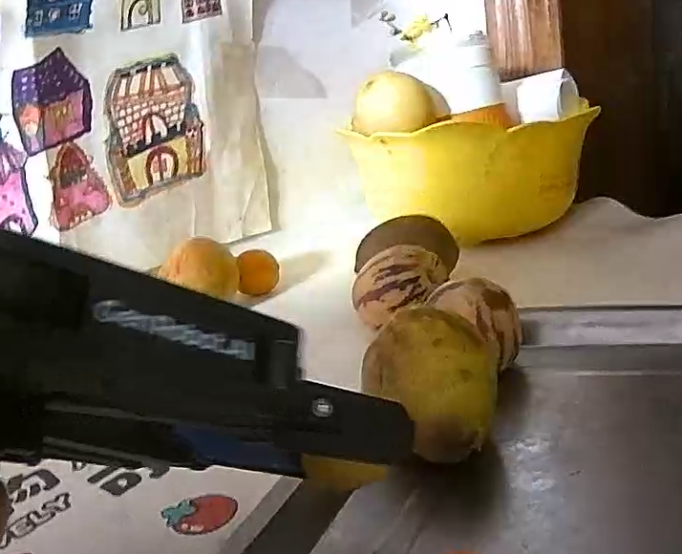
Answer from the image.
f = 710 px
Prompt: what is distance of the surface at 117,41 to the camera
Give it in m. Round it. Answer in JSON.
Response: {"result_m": 0.47}

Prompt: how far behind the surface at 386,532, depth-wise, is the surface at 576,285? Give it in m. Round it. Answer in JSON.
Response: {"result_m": 0.21}

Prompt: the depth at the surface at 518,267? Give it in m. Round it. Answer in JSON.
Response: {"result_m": 0.47}

